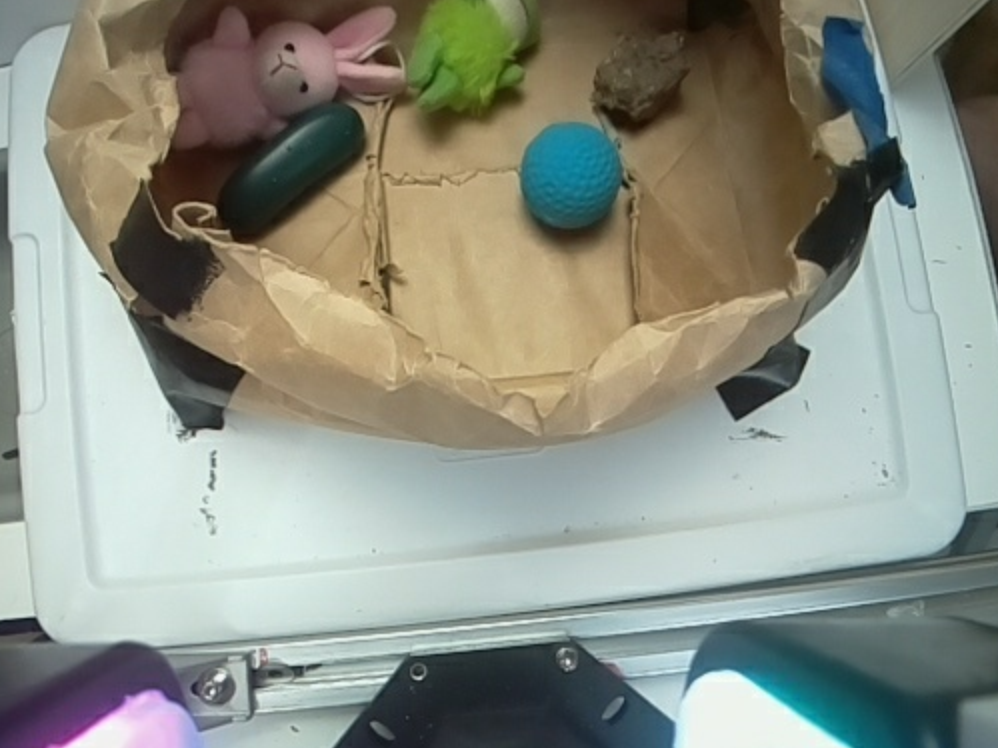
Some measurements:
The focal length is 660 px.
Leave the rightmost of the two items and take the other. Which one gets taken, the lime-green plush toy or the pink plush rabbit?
The pink plush rabbit.
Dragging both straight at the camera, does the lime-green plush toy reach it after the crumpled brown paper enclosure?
Yes.
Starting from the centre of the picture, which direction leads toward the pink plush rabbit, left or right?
Left.
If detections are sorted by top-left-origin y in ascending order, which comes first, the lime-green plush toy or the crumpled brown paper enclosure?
The lime-green plush toy.
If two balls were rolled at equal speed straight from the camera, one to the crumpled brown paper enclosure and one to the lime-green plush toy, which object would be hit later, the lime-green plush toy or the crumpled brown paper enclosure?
The lime-green plush toy.
